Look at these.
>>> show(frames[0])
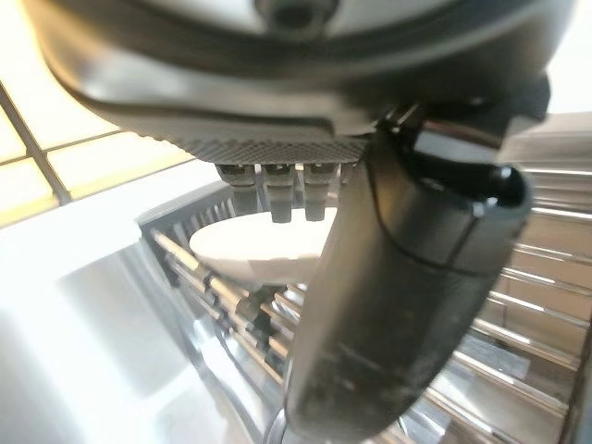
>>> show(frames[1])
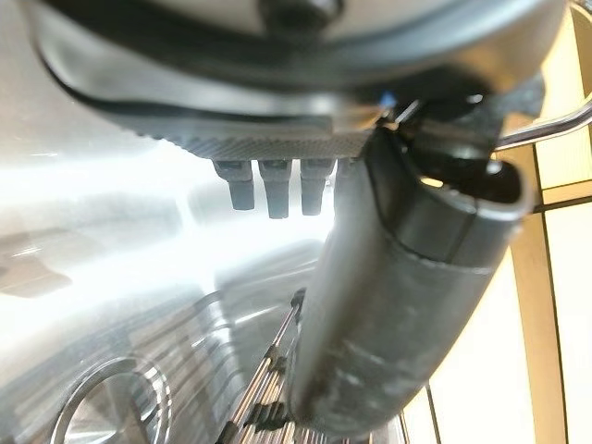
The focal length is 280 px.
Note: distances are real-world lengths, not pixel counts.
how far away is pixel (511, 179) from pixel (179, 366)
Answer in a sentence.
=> The direct distance between pixel (179, 366) and pixel (511, 179) works out to 0.38 m.
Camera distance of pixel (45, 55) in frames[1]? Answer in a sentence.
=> Pixel (45, 55) in frames[1] is at a depth of 0.05 m.
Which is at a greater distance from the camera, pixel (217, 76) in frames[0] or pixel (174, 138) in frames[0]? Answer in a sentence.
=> Comparing how far pixel (217, 76) in frames[0] and pixel (174, 138) in frames[0] are from the camera, the farther is pixel (174, 138) in frames[0].
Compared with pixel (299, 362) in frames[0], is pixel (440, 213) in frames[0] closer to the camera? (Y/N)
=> Y.
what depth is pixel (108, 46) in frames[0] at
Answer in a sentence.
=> Seen from the camera, pixel (108, 46) in frames[0] lies at a depth of 0.04 m.
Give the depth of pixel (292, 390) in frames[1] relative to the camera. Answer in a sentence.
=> In camera coordinates, pixel (292, 390) in frames[1] has a depth of 0.08 m.
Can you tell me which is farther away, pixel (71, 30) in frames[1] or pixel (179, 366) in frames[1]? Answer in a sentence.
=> Out of pixel (71, 30) in frames[1] and pixel (179, 366) in frames[1], the one further from the camera is pixel (179, 366) in frames[1].
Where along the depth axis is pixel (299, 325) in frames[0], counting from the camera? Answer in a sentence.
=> The z-distance from the camera to pixel (299, 325) in frames[0] is 0.08 m.
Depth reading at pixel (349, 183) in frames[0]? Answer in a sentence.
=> Relative to the camera, pixel (349, 183) in frames[0] sits at a depth of 0.06 m.
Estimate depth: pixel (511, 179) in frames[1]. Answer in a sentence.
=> From the lens, pixel (511, 179) in frames[1] is about 0.05 m away.
